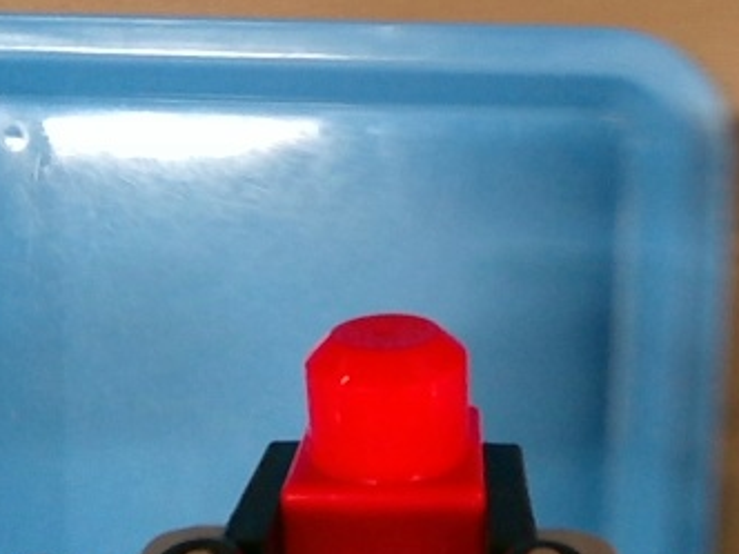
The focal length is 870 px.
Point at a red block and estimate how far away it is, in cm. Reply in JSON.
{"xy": [381, 501], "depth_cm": 13.5}
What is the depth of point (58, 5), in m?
0.28
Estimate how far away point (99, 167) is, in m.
0.28
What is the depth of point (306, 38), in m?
0.25
